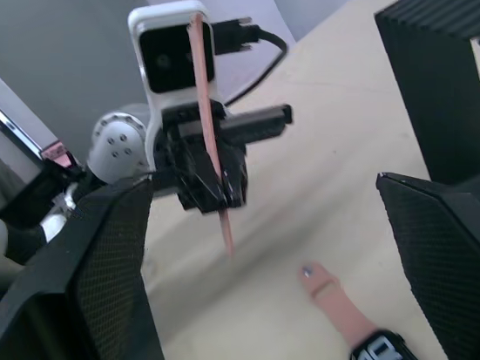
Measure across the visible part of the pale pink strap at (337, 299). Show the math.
Real size ≈ 2.0 cm
Edges: (324, 311), (345, 293)
Apparent size = √((345 - 324)² + (311 - 293)²) = 28 px
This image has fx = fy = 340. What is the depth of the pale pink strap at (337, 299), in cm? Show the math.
Distance = focal length × real size / apparent size = 340 × 2.0 / 28 = 24.3 cm
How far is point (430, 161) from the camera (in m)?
0.241
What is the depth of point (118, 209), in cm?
7.4
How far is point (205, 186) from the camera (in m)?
0.158
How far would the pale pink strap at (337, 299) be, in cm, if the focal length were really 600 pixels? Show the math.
Distance = focal length × real size / apparent size = 600 × 2.0 / 28 = 42.9 cm
